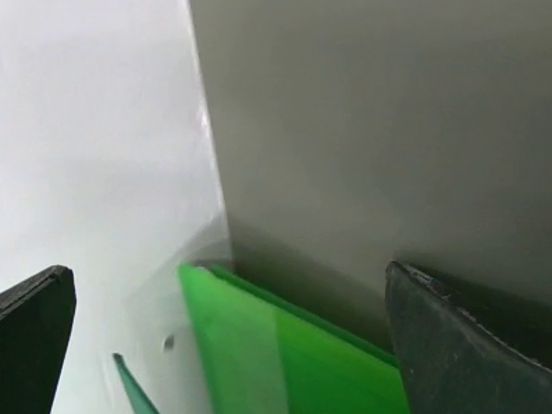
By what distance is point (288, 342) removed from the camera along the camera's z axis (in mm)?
173

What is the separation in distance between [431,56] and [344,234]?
5.9cm

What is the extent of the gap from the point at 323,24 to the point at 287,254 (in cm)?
8.0

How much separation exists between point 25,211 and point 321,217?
9.8 cm

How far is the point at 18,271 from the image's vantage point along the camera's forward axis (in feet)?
0.587

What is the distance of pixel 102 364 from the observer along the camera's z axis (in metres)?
0.209

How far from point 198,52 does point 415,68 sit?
9.4 cm

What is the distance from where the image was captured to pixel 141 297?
8.32 inches

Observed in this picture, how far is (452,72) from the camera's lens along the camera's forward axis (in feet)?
0.365

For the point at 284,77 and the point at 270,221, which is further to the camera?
the point at 270,221

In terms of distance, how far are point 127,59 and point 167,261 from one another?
8.0cm

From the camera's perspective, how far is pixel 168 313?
0.726 ft

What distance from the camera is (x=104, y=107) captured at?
0.599ft

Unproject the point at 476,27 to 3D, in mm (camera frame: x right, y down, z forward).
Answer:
(37, -33, 103)

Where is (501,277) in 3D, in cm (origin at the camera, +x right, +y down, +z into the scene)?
(4.8, 1.5, 12.0)

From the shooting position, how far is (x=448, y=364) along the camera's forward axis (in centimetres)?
11.1

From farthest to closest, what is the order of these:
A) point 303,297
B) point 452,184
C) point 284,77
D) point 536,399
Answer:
point 303,297
point 284,77
point 452,184
point 536,399

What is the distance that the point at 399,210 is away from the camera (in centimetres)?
13.7

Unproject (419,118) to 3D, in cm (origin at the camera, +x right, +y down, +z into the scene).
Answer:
(3.1, -1.9, 12.2)

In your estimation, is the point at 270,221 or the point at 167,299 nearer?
the point at 270,221

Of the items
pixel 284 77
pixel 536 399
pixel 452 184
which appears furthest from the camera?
pixel 284 77

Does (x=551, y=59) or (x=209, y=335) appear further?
(x=209, y=335)

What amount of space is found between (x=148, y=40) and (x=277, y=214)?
0.246 feet
